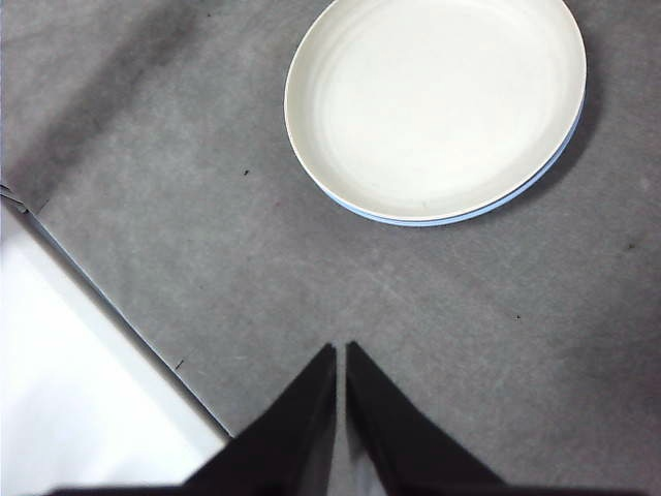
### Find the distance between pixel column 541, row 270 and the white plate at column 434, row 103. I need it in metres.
0.141 metres

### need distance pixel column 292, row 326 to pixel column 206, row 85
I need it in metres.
0.238 metres

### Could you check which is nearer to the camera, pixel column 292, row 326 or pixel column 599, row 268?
pixel column 599, row 268

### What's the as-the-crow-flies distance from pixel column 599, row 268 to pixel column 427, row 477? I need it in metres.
0.259 metres

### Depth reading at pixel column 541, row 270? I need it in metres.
0.291 metres

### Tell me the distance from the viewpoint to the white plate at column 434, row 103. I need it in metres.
0.341 metres

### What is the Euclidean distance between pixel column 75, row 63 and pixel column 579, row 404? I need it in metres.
0.539 metres

